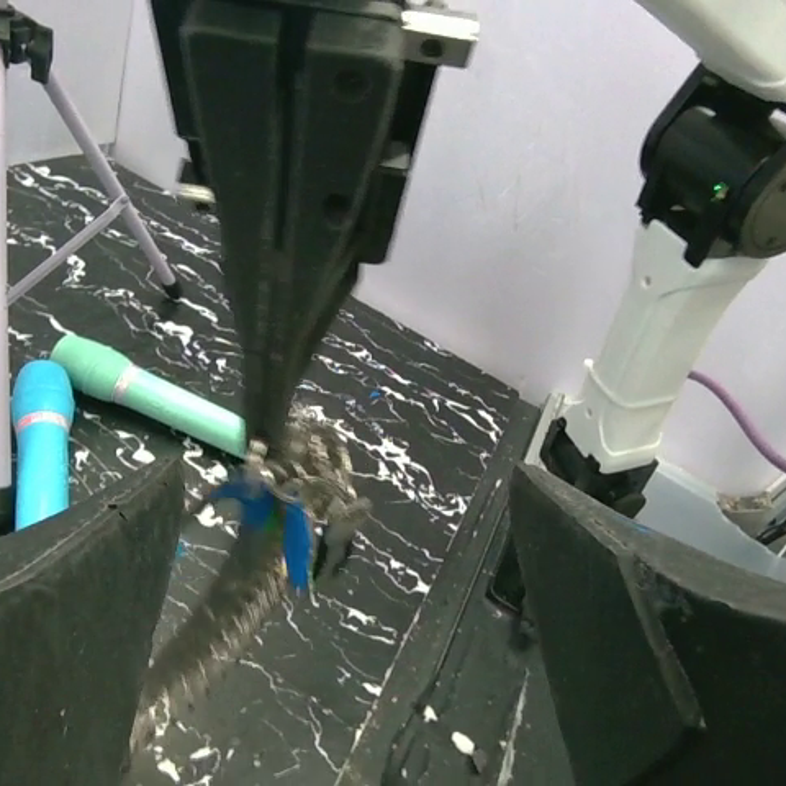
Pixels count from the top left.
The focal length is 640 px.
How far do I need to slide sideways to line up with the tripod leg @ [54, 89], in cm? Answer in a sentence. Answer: To line the gripper up with the tripod leg @ [54, 89], it needs to move 21.3 cm left.
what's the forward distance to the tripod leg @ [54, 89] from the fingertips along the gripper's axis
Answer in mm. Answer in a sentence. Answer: Measured along the approach axis, the fingertips are short of the tripod leg @ [54, 89] by 380 mm.
